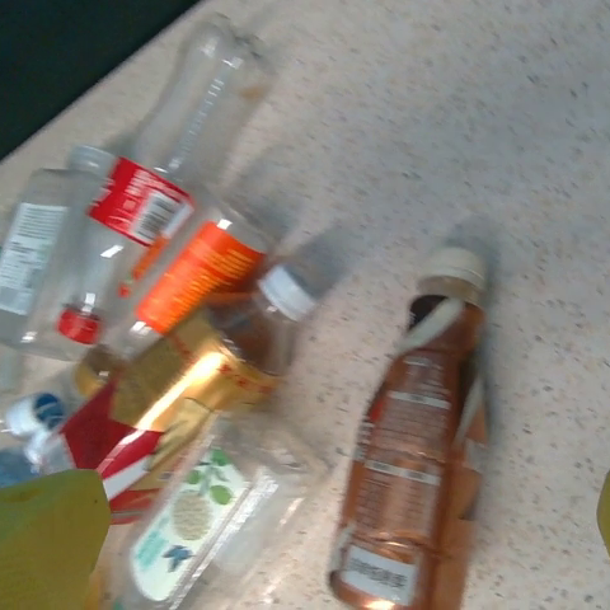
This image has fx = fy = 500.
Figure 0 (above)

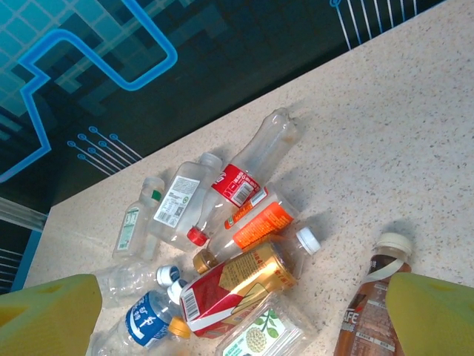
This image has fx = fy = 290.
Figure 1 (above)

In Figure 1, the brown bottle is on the right.
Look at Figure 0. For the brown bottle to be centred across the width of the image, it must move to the left.
